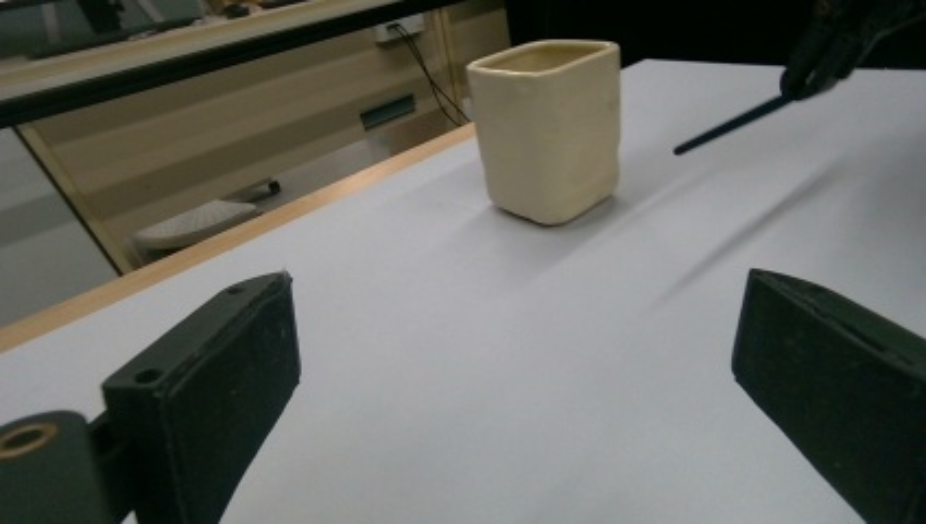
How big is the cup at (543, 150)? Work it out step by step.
Actual span ≈ 13.5 cm
Edges: (543, 42), (543, 223)
Span in the image = 223 - 42 = 181 px
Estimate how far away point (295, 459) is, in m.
0.21
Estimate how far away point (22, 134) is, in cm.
104.7
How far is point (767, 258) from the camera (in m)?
0.27
